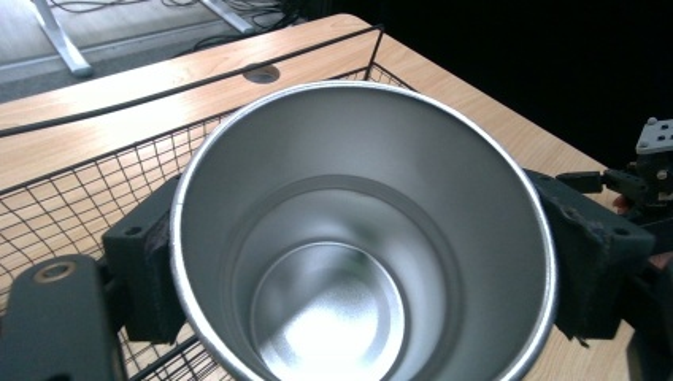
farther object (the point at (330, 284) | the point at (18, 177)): The point at (18, 177).
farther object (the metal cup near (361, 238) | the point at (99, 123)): The point at (99, 123).
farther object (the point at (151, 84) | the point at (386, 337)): The point at (151, 84).
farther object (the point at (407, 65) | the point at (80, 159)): The point at (407, 65).
